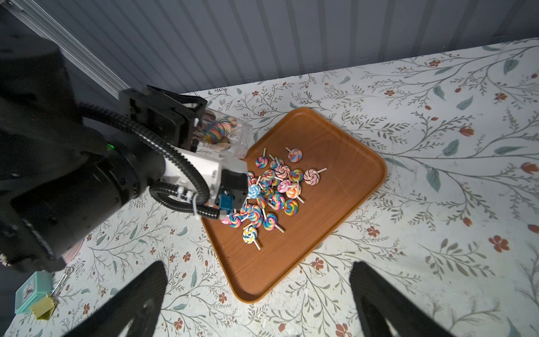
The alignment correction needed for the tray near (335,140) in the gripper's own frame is 135 millimeters right and 29 millimeters down.
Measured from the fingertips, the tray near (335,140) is 303 millimeters away.
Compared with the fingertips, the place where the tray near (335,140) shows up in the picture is higher.
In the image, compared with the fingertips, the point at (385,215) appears higher.
